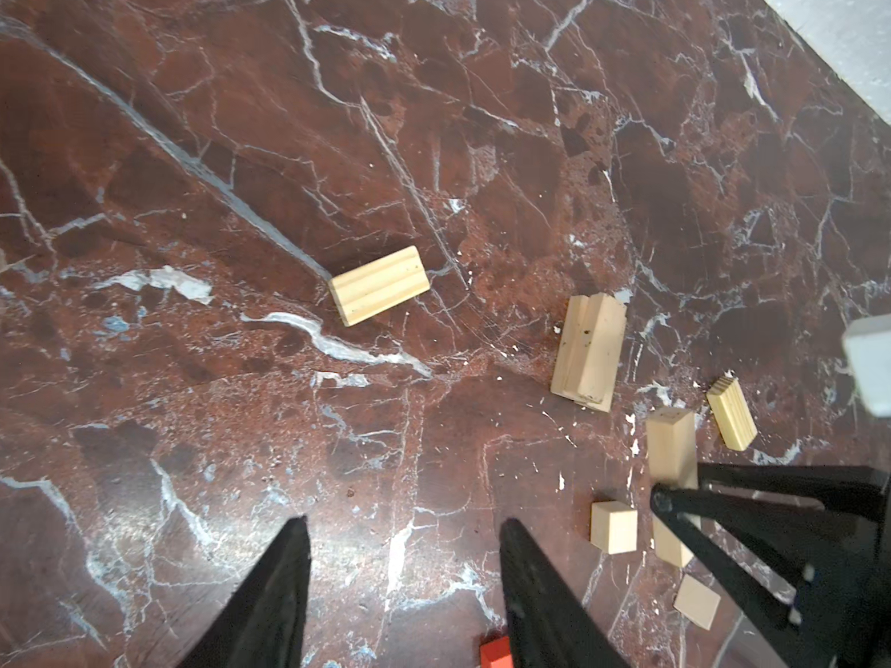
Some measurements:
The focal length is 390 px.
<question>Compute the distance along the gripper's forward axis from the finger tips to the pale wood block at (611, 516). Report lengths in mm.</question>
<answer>142 millimeters.</answer>
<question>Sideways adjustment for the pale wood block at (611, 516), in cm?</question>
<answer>Right 16.0 centimeters.</answer>
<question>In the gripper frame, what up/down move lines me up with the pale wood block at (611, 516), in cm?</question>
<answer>Down 17.2 centimeters.</answer>
